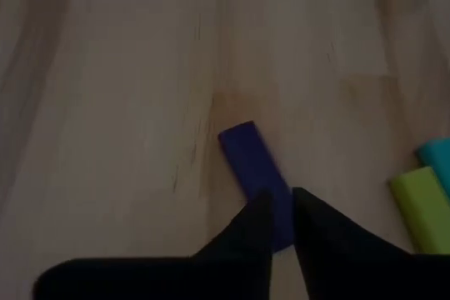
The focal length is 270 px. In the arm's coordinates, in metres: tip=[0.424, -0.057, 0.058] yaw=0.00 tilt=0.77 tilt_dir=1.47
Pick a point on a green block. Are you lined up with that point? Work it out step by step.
Green block: at (432, 221)
Spot straight below the gripper: (266, 222)
Error right in the image ≈ 0.095 m
Error up in the image ≈ -0.001 m
Image right, in the arm's axes = (cos(yaw), sin(yaw)) = (cos(0.00), sin(0.00)) = (1.000, 0.000)
Image up, in the arm's axes = (-sin(yaw), cos(yaw)) = (0.000, 1.000)
Move = error right × image right + error up × image up = 0.095 × (1.000, 0.000) + (-0.001) × (0.000, 1.000) = (0.095, -0.001) m
Goal = tip + move = (0.424, -0.057) + (0.095, -0.001) = (0.519, -0.058) m
Length of the move = √(0.095² + (-0.001)²) = 0.095 m
Lined up (within 0.02 m)? 0.095 ≥ 0.02, so no
